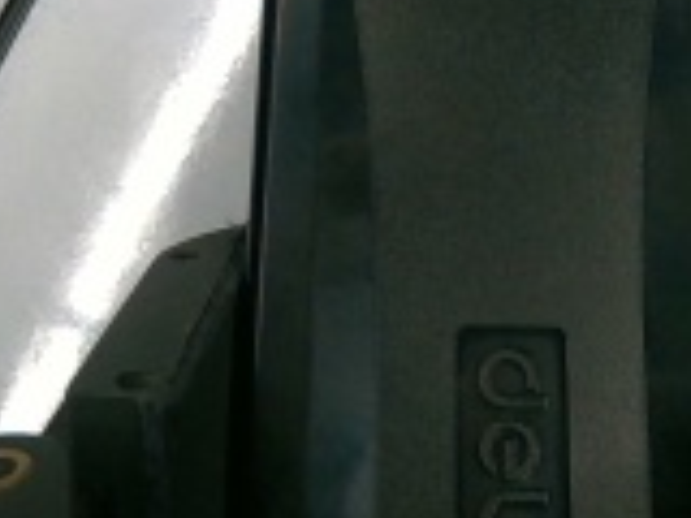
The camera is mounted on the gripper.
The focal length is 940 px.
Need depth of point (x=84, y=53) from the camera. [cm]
about 13.1 cm
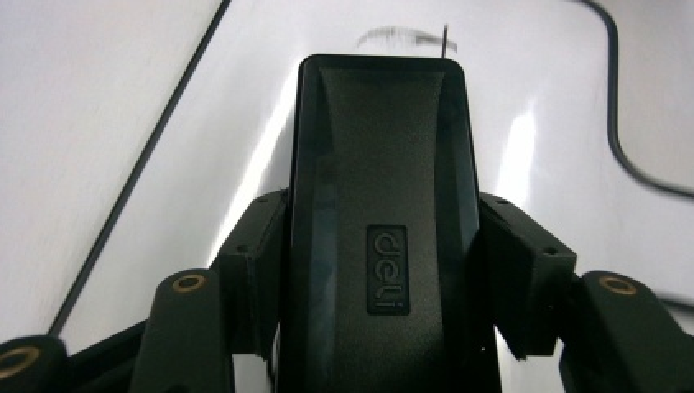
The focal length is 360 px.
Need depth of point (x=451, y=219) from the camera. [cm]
about 8.1 cm
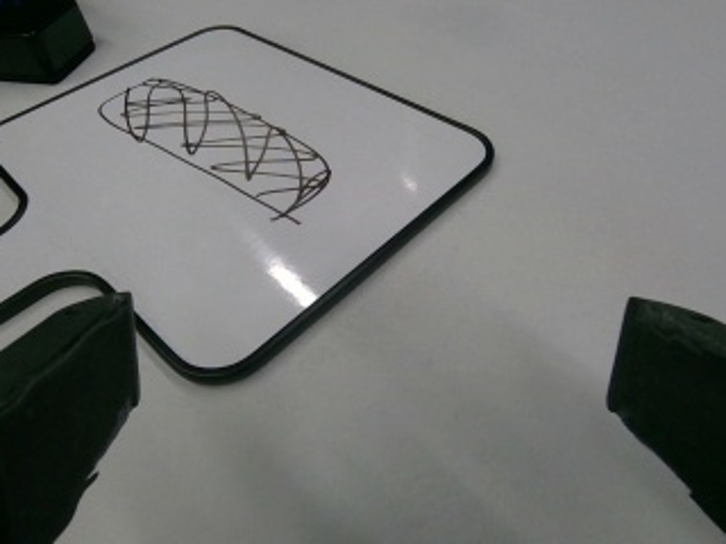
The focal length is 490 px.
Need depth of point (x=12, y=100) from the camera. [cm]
about 26.0 cm
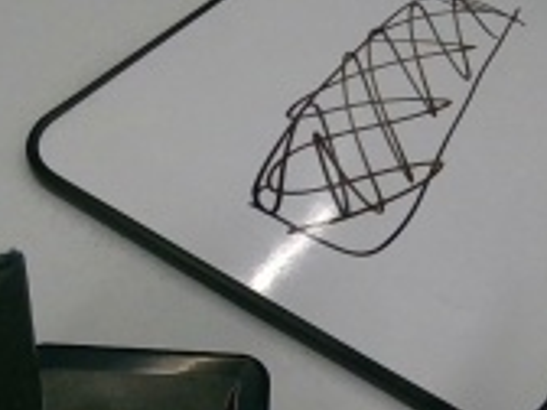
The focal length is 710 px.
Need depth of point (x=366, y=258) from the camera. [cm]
about 19.0 cm
